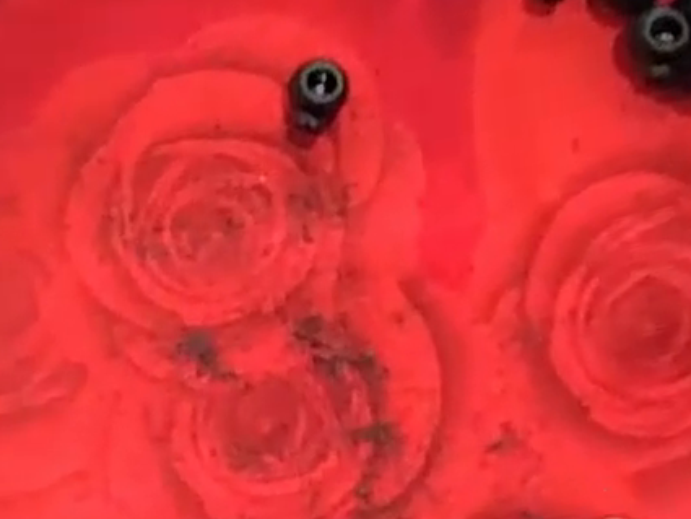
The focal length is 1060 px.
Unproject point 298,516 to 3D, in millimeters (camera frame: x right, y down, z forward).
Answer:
(-13, 64, 271)

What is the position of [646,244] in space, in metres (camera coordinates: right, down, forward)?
(0.075, -0.004, 0.289)

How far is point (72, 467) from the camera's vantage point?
0.264m

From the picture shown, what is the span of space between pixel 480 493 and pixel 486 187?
79 millimetres

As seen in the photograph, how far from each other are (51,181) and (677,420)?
17.1 centimetres

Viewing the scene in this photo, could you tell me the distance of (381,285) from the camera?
282 millimetres

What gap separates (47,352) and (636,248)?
15.4cm

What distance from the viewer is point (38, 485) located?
0.859 feet

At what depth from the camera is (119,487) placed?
0.871 ft

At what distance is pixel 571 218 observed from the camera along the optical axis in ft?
0.946

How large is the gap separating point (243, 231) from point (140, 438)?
6.0 cm

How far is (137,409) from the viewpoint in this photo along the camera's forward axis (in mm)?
268

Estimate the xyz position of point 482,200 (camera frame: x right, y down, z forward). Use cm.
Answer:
(3.5, -1.6, 29.0)

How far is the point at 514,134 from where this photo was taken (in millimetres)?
294

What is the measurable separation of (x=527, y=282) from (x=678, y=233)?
0.041 metres

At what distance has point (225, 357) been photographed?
274mm

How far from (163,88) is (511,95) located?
9.4 centimetres

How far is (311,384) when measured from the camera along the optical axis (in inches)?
10.89

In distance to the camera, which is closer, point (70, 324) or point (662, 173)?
point (70, 324)
